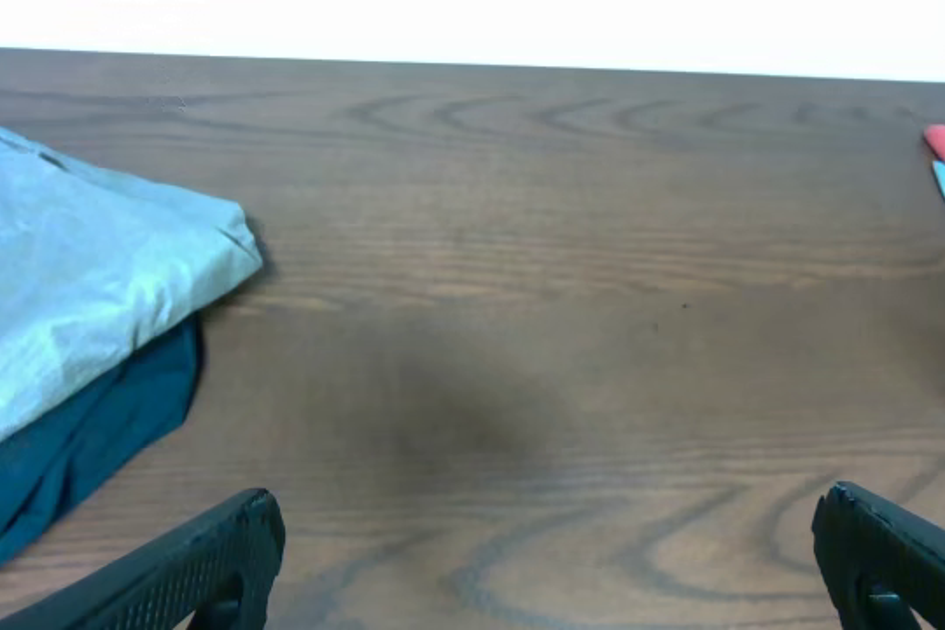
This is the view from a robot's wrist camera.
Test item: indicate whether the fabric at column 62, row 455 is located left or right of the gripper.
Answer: Left!
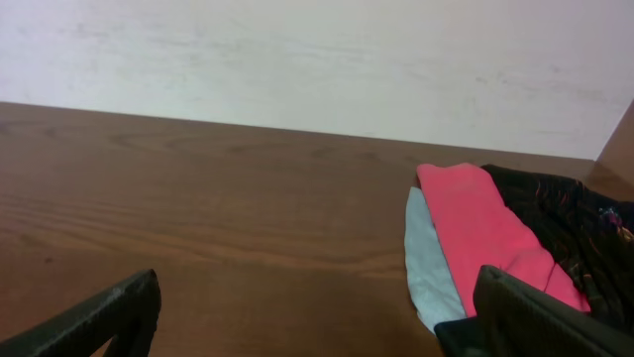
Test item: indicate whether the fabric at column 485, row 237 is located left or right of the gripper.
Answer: Right!
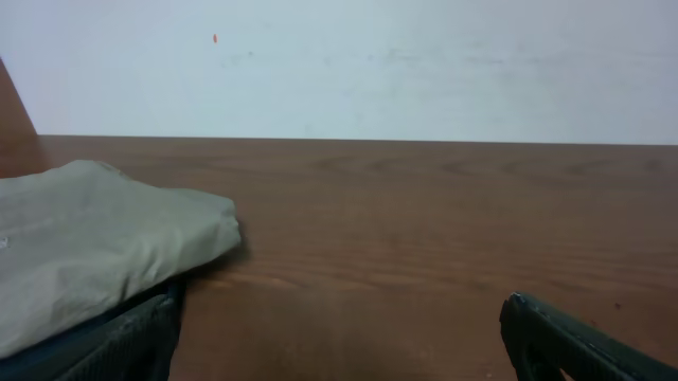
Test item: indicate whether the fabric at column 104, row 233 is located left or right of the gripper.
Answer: Left!
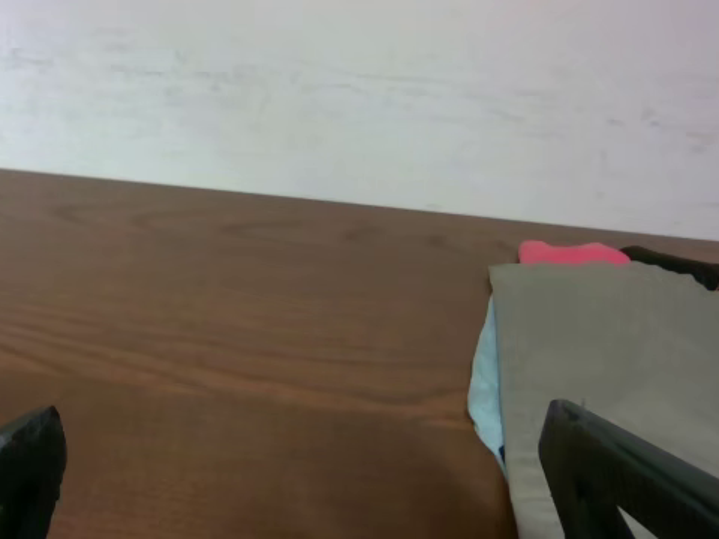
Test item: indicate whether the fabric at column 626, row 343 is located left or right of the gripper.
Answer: Right!
